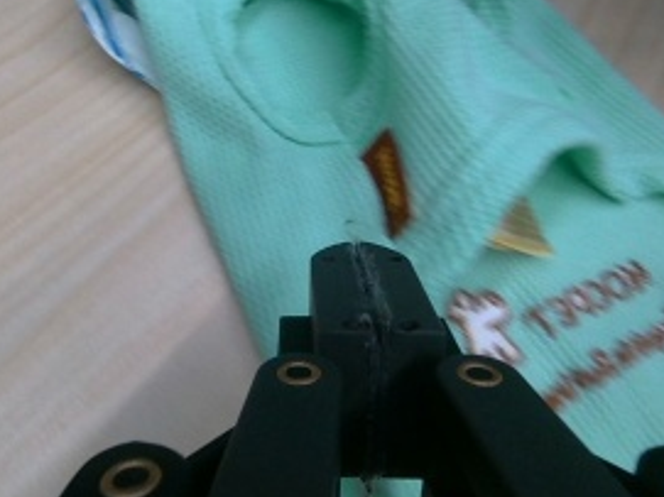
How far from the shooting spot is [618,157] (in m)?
0.18

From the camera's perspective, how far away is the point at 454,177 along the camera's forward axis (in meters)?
0.14

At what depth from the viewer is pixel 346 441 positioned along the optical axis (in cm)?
7.9

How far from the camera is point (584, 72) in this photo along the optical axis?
0.20m

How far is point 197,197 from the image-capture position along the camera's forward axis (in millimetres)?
154

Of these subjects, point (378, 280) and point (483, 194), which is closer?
point (378, 280)

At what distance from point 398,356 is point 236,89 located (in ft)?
0.37

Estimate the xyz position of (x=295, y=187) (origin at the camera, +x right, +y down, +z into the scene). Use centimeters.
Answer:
(-1.1, -1.8, 15.8)

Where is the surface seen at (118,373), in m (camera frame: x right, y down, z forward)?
(-0.054, 0.031, 0.130)

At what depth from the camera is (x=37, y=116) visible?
16.0 cm

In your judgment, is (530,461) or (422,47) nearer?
(530,461)

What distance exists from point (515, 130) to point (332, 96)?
61 mm

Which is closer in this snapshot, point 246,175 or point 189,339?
point 189,339

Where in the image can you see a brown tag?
(388, 182)

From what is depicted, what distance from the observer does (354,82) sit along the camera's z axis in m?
0.17

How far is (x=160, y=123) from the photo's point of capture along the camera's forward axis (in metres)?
0.17

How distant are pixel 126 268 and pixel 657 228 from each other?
162 mm

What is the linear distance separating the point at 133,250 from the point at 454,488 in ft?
0.35
